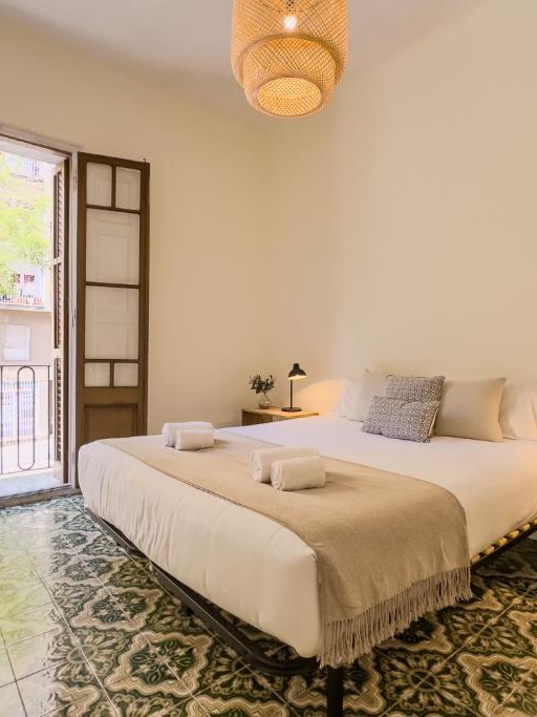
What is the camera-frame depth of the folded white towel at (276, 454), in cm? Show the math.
Edges: (250, 460), (318, 455)
True size parallel to the image plane ≈ 28.8 cm
Size in pixels = √((318 - 250)² + (460 - 455)²) = 68 px
Focal length ≈ 460 px
Depth = focal length · true size / size in pixels = 460 · 28.8 / 68 = 194.8 cm
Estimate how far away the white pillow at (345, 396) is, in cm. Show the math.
Edges: (354, 379), (342, 418)
True size parallel to the image plane ≈ 34.4 cm
Size in pixels = √((354 - 342)² + (418 - 379)²) = 41 px
Depth = focal length · true size / size in pixels = 460 · 34.4 / 41 = 386.0 cm
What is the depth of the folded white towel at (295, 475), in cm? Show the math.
Edges: (271, 477), (326, 471)
True size parallel to the image plane ≈ 21.9 cm
Size in pixels = √((326 - 271)² + (477 - 471)²) = 55 px
Depth = focal length · true size / size in pixels = 460 · 21.9 / 55 = 183.2 cm
